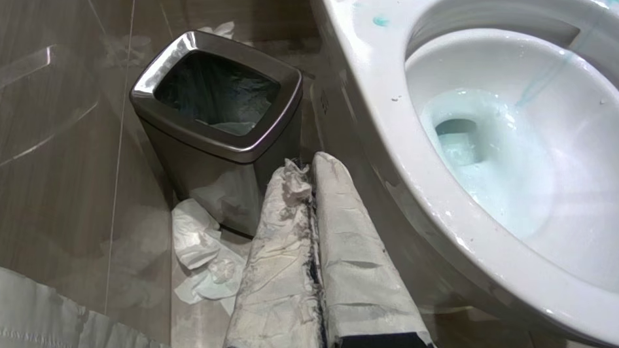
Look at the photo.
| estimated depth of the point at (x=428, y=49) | 60.3 cm. |
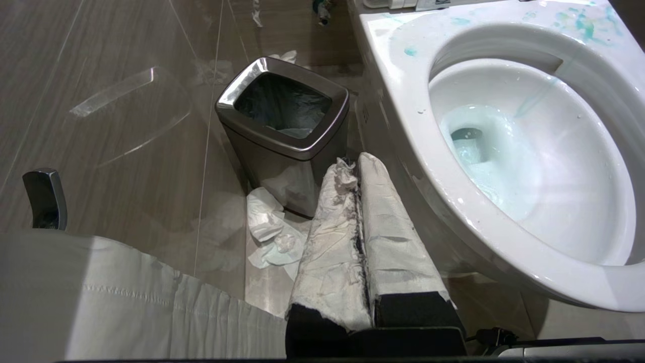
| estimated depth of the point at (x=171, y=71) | 50.7 cm. |
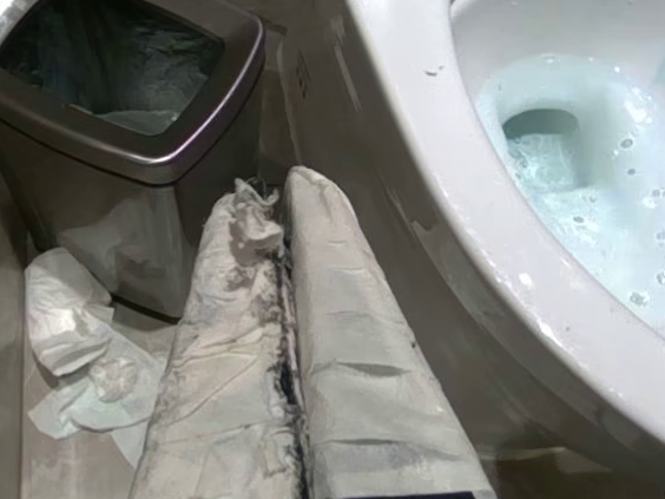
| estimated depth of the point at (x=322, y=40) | 55.2 cm. |
